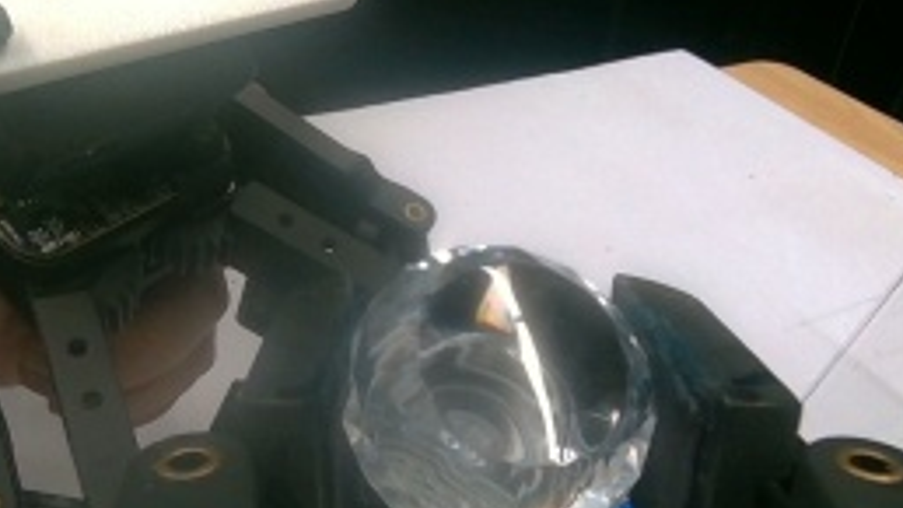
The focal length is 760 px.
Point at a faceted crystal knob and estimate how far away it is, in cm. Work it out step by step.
Location: (481, 481)
Opposite edges: (359, 333), (638, 472)
Size in the image = √((638 - 359)² + (472 - 333)²) = 312 px
Physical size ≈ 3.5 cm
Distance from the camera = focal length · physical size / size in the image = 760 · 3.5 / 312 = 8.5 cm
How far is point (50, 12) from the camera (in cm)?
9.5
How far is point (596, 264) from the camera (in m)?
0.372
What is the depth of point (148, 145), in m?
0.140
